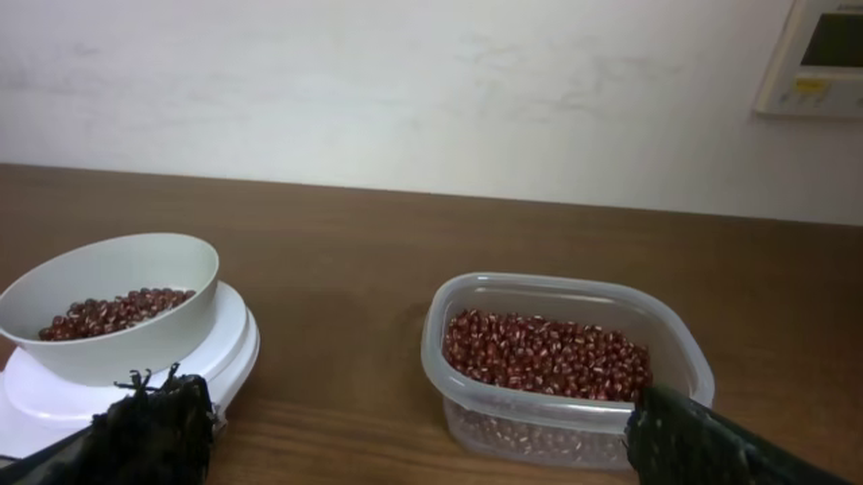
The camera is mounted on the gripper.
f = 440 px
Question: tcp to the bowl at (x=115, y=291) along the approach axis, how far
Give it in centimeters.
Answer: 20.4 cm

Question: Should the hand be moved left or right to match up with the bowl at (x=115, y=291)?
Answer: left

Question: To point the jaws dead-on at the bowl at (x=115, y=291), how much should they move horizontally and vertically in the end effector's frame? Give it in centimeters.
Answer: left: 23.3 cm; down: 9.6 cm

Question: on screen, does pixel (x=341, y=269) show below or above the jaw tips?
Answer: above

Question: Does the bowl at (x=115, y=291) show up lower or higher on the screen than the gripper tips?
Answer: higher

